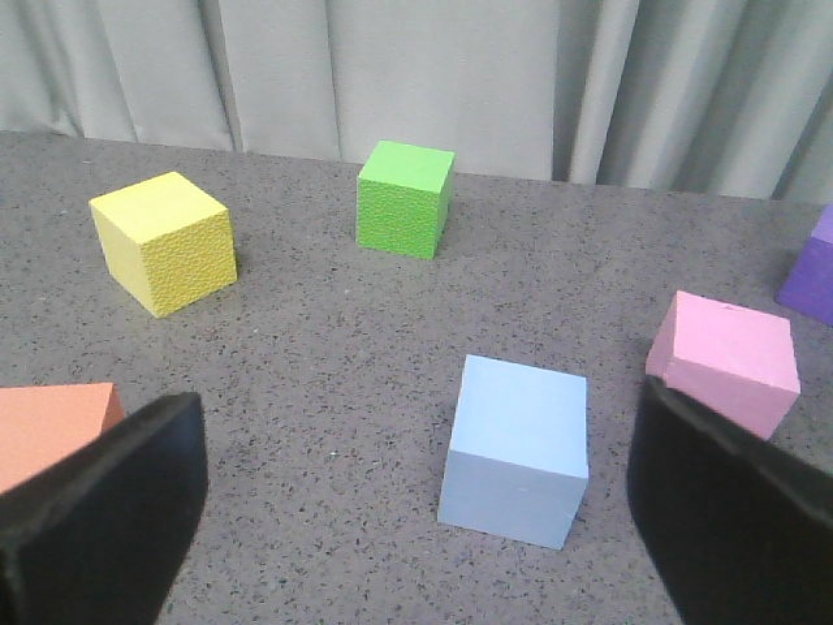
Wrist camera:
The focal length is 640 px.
[request] Cutting away the image from the bottom up, is the yellow cube near (165, 237) gone before the blue block near (516, 462)?
[reply] no
[request] In a left-right mirrored copy of the photo, which side of the yellow cube near (165, 237) is the blue block near (516, 462) on, left or right?
[reply] left
[request] From the camera's view, is the claim 'the pink cube near (724, 354) is not right of the yellow cube near (165, 237)' mistaken?
[reply] yes
[request] Numbering them 1 and 2 from the left in this photo, which gets number 1, the blue block near (516, 462) or the pink cube near (724, 354)?
[reply] the blue block
